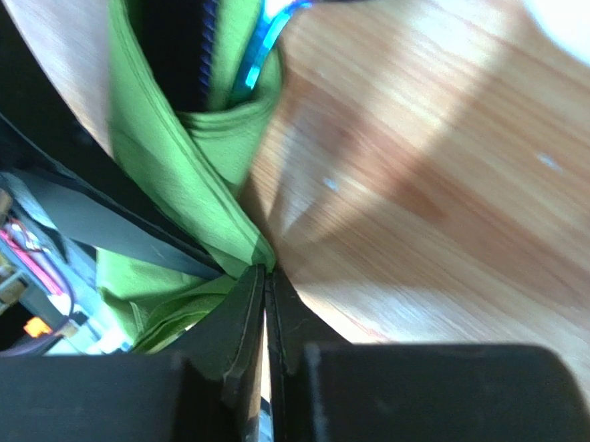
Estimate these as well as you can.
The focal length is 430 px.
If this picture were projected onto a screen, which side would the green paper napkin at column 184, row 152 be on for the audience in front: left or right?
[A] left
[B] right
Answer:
A
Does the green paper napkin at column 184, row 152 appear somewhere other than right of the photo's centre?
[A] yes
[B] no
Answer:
A
